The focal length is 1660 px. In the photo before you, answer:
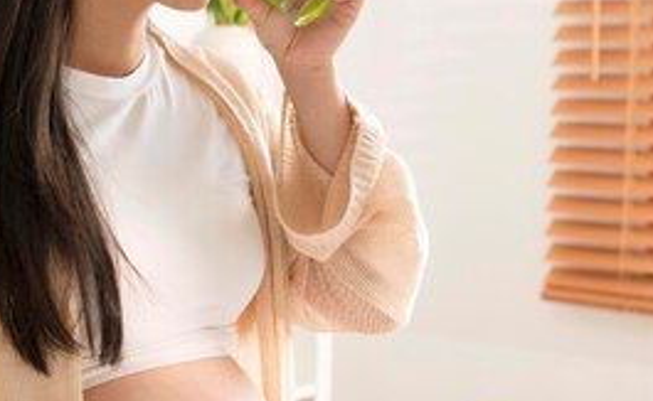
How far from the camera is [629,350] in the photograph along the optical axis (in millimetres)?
2973

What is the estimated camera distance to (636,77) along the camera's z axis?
293 centimetres

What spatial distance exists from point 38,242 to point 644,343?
1700 mm

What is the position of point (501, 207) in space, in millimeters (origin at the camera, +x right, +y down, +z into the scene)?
(324, 13, 3105)

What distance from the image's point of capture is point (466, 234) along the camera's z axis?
315 centimetres

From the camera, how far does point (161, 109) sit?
1.65 m

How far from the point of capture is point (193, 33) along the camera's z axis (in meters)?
2.99

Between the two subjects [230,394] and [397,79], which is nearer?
[230,394]

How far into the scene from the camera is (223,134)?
1.70 m

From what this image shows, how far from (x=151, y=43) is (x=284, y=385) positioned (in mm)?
390

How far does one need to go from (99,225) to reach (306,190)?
0.88 feet

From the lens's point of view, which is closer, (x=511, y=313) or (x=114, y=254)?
(x=114, y=254)

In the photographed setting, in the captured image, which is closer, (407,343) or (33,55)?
(33,55)

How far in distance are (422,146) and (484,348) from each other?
401 millimetres

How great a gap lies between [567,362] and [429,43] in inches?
25.8

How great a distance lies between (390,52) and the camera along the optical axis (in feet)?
10.6

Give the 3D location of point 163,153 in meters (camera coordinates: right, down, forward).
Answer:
(-0.16, -0.05, 1.63)

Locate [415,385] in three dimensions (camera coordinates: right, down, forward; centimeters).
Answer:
(17, 36, 324)

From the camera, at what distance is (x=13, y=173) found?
1478mm

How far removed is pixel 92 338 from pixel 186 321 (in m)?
0.13

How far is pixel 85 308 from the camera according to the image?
1501 millimetres
